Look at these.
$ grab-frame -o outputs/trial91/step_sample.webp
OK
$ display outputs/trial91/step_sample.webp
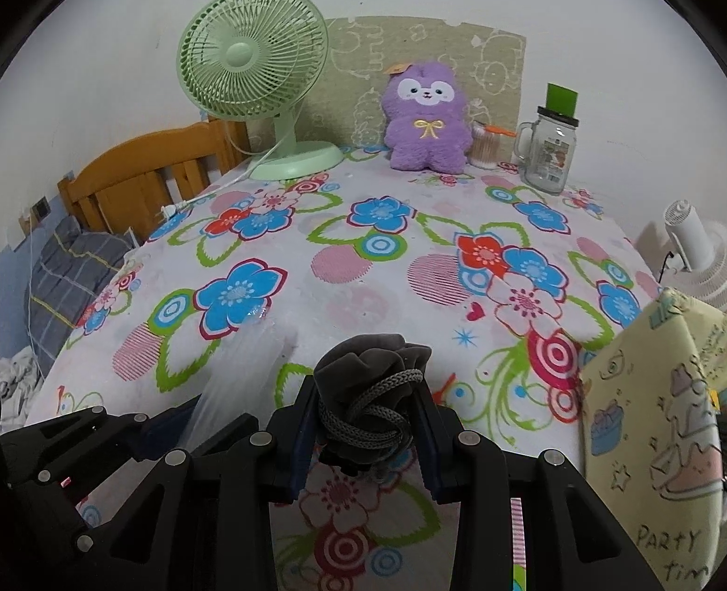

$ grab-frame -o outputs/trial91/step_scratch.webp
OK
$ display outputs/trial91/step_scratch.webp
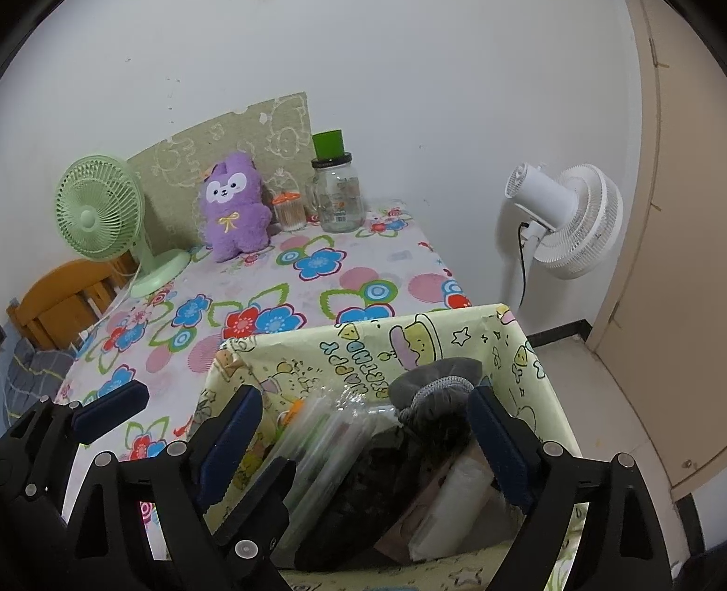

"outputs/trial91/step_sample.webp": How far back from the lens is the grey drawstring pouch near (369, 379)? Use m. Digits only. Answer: 0.097
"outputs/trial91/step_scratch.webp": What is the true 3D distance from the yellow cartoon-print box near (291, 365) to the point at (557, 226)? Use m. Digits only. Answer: 0.621
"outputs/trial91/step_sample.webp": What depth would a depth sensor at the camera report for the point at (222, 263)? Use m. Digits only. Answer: 0.266
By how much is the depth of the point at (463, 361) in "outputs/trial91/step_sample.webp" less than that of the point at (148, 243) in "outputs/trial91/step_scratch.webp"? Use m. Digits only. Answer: 0.337
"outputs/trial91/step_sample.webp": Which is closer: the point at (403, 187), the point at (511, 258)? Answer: point at (511, 258)
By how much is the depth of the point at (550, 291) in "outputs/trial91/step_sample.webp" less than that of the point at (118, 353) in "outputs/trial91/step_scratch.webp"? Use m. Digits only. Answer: 0.122
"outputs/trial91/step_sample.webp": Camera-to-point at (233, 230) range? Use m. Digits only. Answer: 0.307
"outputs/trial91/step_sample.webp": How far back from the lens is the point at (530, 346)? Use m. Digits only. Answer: 0.182
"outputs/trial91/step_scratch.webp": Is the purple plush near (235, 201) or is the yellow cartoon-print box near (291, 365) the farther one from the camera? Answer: purple plush
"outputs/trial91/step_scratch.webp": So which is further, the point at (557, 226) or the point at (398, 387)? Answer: point at (557, 226)
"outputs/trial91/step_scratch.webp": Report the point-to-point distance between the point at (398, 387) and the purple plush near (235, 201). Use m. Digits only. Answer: 0.477
